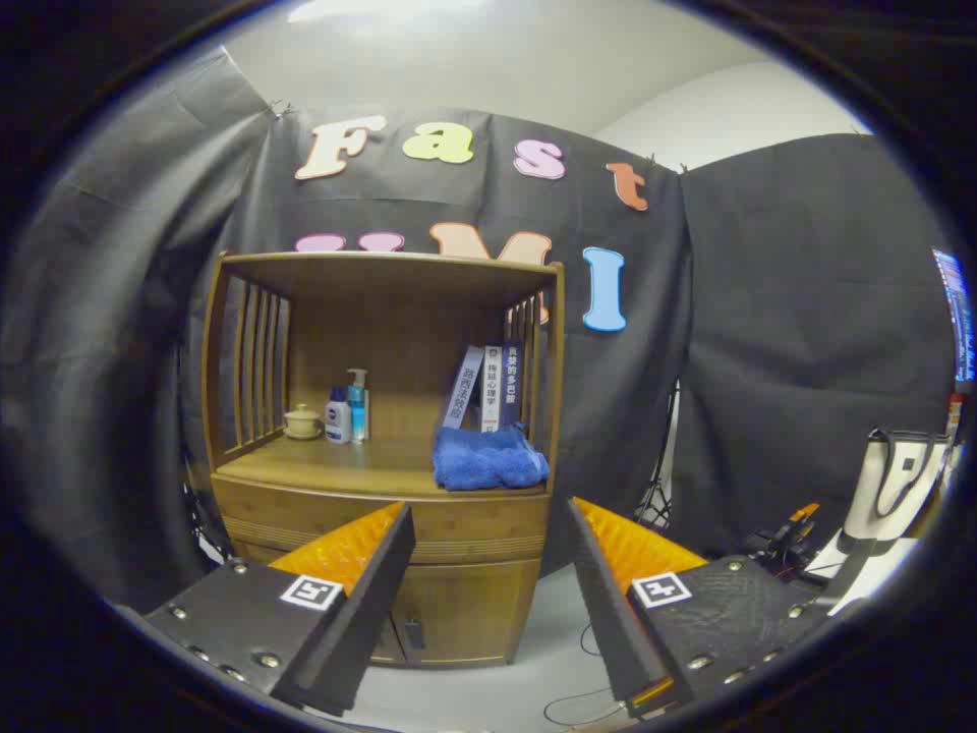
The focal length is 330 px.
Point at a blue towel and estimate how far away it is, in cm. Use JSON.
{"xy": [479, 459], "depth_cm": 47.1}
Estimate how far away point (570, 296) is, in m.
0.944
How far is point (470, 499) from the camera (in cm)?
45.3
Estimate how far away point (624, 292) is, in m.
0.988
